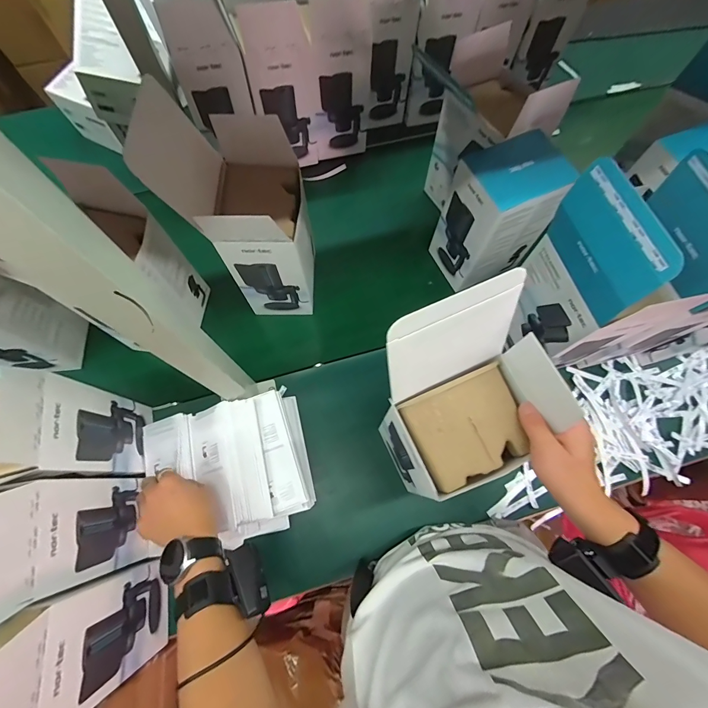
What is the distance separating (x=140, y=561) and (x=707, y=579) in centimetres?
66.1

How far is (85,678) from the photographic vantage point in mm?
363

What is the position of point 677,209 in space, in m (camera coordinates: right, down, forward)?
(0.396, -0.178, 0.428)

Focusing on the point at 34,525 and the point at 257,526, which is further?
the point at 257,526

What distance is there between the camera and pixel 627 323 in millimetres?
437

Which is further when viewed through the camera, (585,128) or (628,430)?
(585,128)

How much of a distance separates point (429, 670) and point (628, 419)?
0.546m

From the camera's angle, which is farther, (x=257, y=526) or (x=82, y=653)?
(x=257, y=526)

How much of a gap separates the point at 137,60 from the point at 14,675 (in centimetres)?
78.2

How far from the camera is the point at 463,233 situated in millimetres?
608

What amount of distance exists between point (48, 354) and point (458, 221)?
2.447 ft

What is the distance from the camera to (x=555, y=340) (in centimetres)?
52.0

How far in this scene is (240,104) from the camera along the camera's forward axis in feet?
2.144

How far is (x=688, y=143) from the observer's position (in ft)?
2.068

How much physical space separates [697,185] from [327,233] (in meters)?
0.989

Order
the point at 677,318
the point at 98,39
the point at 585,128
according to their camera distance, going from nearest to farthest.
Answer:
the point at 677,318 → the point at 98,39 → the point at 585,128

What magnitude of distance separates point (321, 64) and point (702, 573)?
882 millimetres

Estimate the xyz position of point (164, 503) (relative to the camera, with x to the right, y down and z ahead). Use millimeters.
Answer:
(-244, 192, 450)

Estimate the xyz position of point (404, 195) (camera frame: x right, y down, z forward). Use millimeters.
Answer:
(155, -487, 1078)

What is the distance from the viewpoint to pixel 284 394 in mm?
631

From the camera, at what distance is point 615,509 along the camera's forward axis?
1.143ft

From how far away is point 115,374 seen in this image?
2.375ft

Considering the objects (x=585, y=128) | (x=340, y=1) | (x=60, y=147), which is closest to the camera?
(x=340, y=1)
